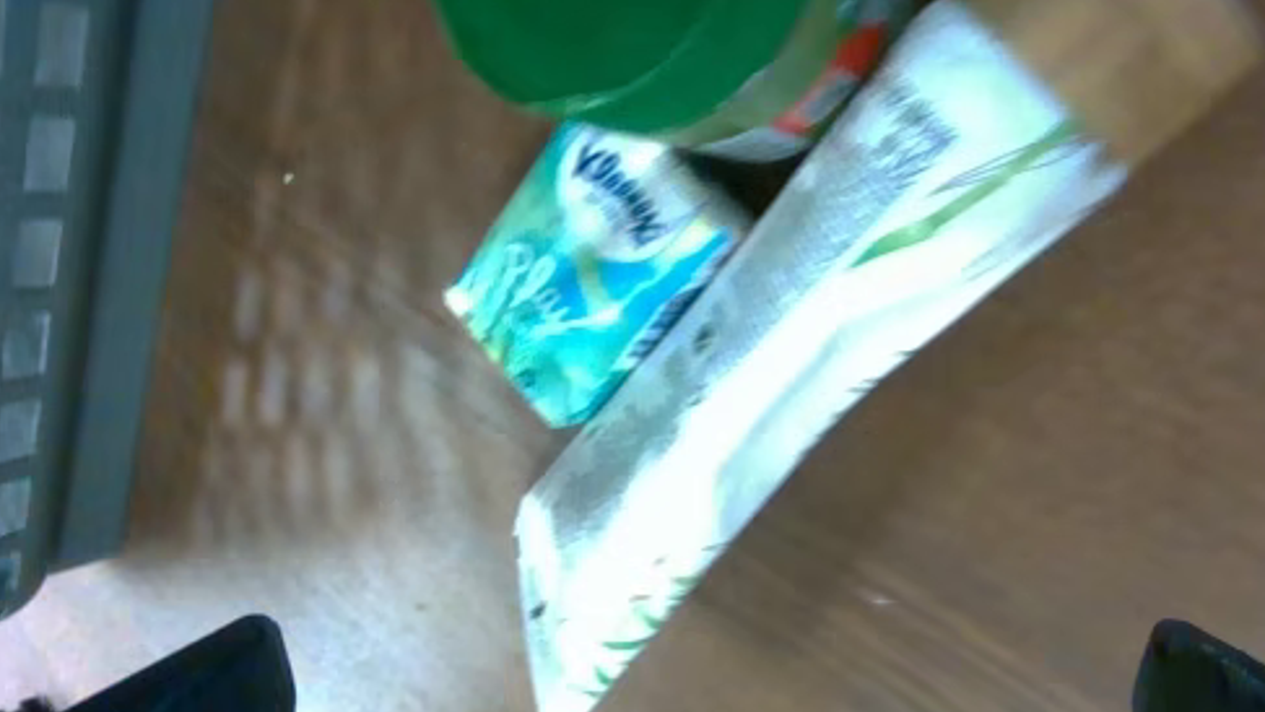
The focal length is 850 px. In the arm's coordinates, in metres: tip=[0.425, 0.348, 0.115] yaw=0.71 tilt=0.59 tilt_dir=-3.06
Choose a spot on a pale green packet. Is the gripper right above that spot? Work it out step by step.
Pale green packet: pixel (616, 232)
Going straight down, the gripper lands at: (947, 467)
Error right in the picture ≈ -0.071 m
Error up in the picture ≈ 0.054 m
Picture right, in the arm's axes = (cos(yaw), sin(yaw)) = (cos(0.71), sin(0.71)) = (0.758, 0.652)
Picture up, in the arm's axes = (-sin(yaw), cos(yaw)) = (-0.652, 0.758)
Move = error right * picture right + error up * picture up = -0.071 * (0.758, 0.652) + 0.054 * (-0.652, 0.758) = (-0.089, -0.005) m
New position = tip + move = (0.425, 0.348) + (-0.089, -0.005) = (0.336, 0.343) m
Distance to move = sqrt((-0.089)^2 + (-0.005)^2) = 0.089 m
Lined up (within 0.02 m)? 0.089 >= 0.02, so no
